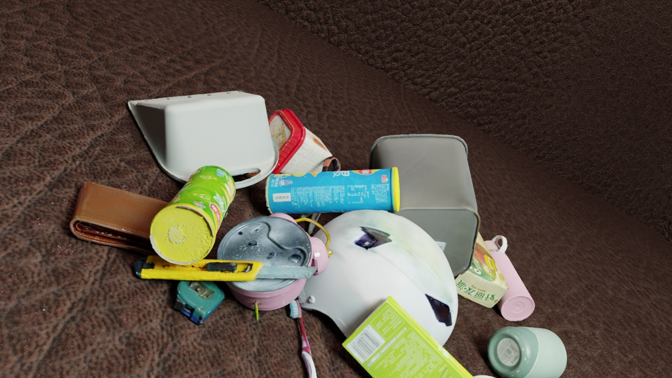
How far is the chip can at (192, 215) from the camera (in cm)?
63.3
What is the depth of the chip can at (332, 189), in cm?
78.3
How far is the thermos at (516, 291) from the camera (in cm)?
100.1
